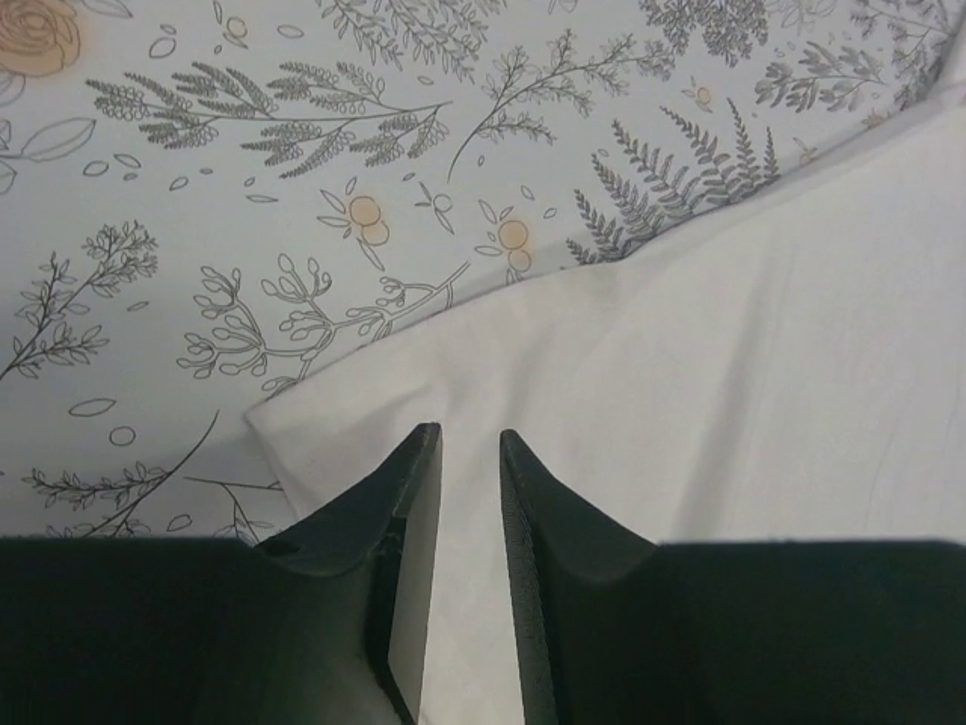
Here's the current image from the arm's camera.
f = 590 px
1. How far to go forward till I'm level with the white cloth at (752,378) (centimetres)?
9.5
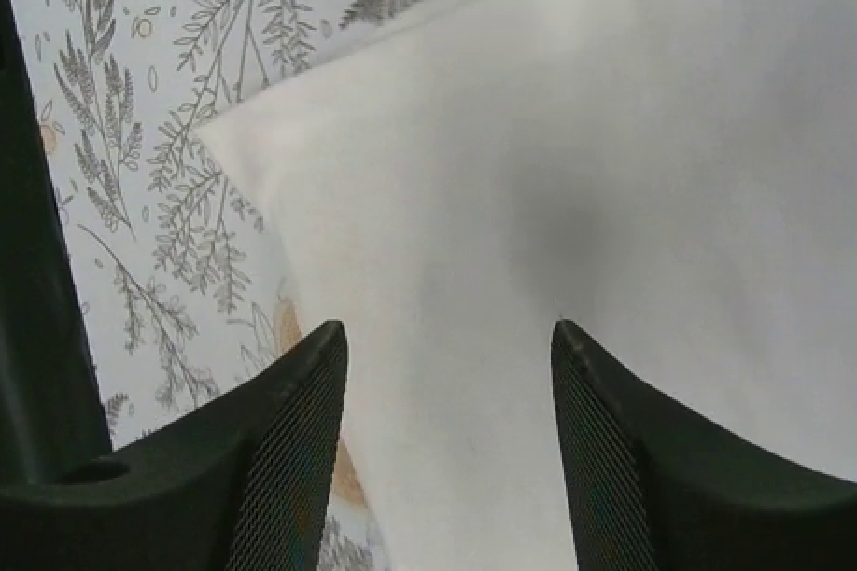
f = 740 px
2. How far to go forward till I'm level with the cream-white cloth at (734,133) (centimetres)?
4.9
